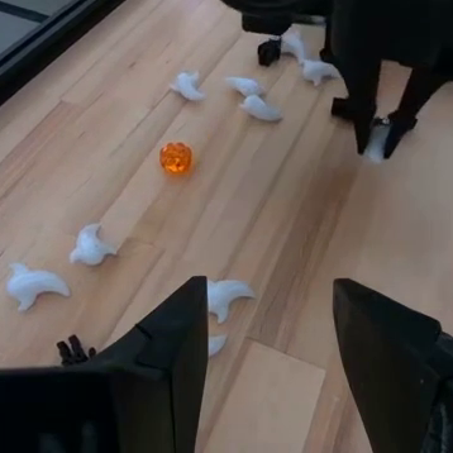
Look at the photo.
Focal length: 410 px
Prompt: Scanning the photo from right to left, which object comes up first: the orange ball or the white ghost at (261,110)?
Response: the white ghost

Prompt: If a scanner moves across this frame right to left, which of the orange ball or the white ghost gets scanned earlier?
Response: the white ghost

